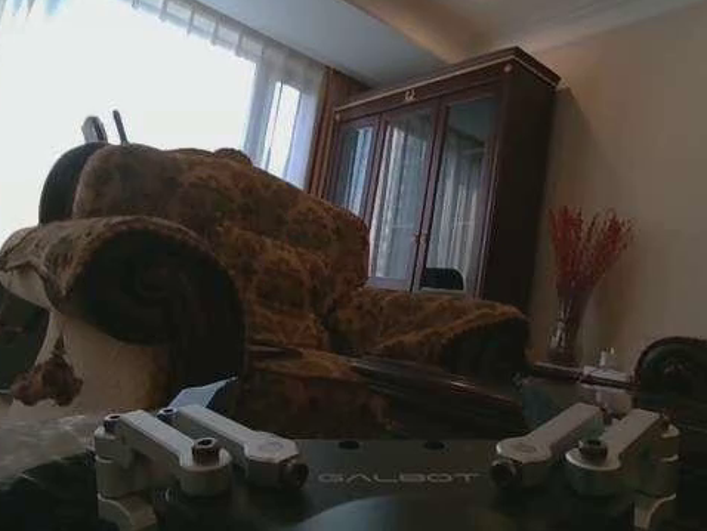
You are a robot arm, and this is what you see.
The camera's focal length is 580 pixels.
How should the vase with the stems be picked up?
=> Grip it gently around its body and keep it upright so the stems don't tip it over.
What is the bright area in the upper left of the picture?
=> A window with sheer curtains
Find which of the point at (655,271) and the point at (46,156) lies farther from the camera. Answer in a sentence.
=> As for the point at (655,271) and the point at (46,156), the farther away is the point at (46,156).
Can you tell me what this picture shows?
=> A tilted view of a living room with a large brown patterned armchair, a dark wooden cabinet with glass doors, a bright curtained window and a vase of red stems, with a robot gripper along the bottom edge.
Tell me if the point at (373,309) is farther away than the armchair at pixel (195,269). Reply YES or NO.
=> YES
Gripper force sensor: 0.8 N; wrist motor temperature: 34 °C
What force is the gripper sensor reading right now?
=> 0.8 N
